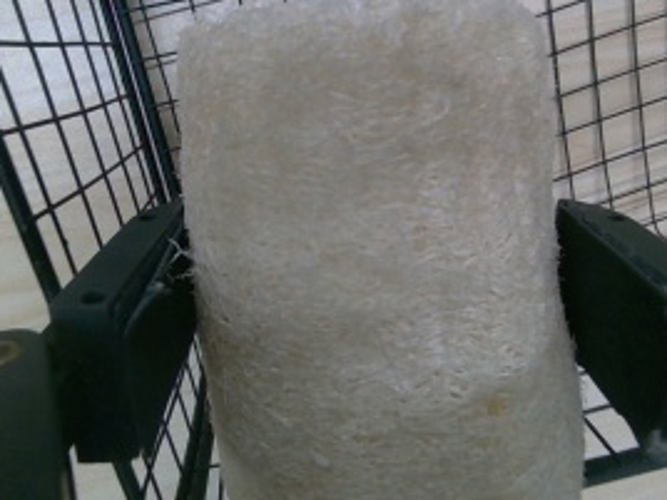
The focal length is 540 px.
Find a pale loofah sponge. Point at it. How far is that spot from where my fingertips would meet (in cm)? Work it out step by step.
Where the fingertips would meet: pixel (369, 237), depth ≈ 11.4 cm
Pale loofah sponge: pixel (374, 240), depth ≈ 7.2 cm
Ahead = object depth − fingertip depth = 7.2 − 11.4 = -4.2 cm
Right of the fingertips ≈ -0.3 cm
Down from the fingertips ≈ -0.2 cm
Total distance = √(ahead² + right² + down²) = √((-4.2)² + (-0.3)² + (-0.2)²) = 4.2 cm
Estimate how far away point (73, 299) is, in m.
0.066
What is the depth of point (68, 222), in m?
0.162
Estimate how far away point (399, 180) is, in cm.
7.1
